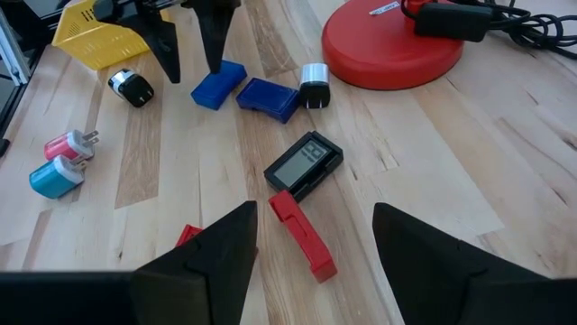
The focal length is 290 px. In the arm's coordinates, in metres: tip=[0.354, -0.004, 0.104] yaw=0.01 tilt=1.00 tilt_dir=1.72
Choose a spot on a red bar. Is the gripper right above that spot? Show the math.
Red bar: at (302, 234)
Going straight down, the gripper lands at: (341, 288)
Error right in the picture ≈ -0.020 m
Error up in the picture ≈ 0.028 m
Picture right, in the arm's axes = (cos(yaw), sin(yaw)) = (cos(0.01), sin(0.01)) = (1.000, 0.010)
Picture up, in the arm's axes = (-sin(yaw), cos(yaw)) = (-0.010, 1.000)
Move = error right × picture right + error up × picture up = -0.020 × (1.000, 0.010) + 0.028 × (-0.010, 1.000) = (-0.020, 0.028) m
New position = tip + move = (0.354, -0.004) + (-0.020, 0.028) = (0.334, 0.024) m
Length of the move = √((-0.020)² + 0.028²) = 0.034 m
Lined up (within 0.02 m)? 0.034 ≥ 0.02, so no
